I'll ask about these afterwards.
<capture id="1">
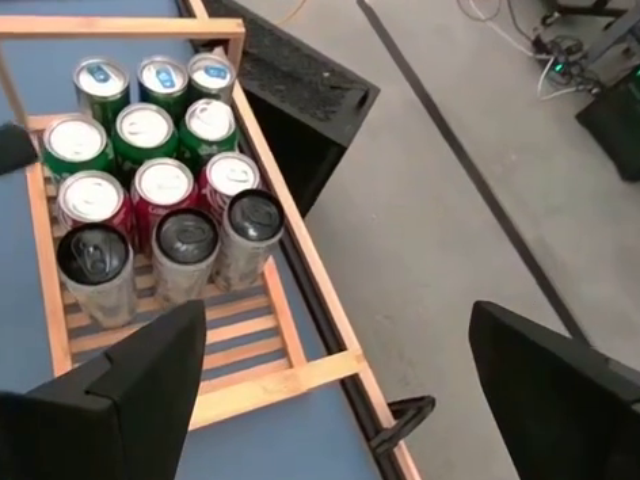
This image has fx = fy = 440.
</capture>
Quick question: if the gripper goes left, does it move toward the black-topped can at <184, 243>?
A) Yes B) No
A
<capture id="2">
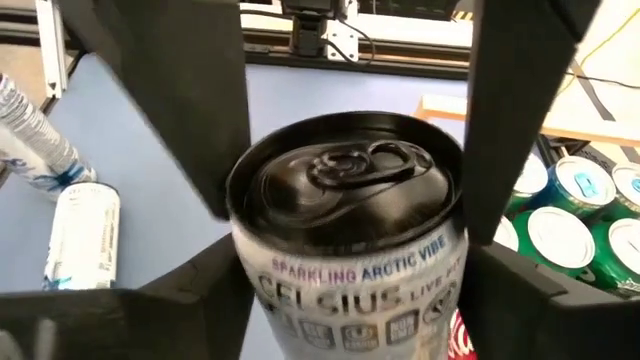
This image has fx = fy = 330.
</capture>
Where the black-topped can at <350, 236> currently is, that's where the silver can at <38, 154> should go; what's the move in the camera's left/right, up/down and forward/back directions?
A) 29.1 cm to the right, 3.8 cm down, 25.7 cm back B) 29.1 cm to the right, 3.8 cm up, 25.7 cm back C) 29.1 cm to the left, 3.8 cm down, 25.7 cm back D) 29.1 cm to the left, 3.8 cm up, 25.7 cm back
A
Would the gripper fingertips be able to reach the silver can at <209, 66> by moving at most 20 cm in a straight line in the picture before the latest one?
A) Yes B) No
B
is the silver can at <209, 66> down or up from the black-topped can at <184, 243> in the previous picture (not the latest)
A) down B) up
B
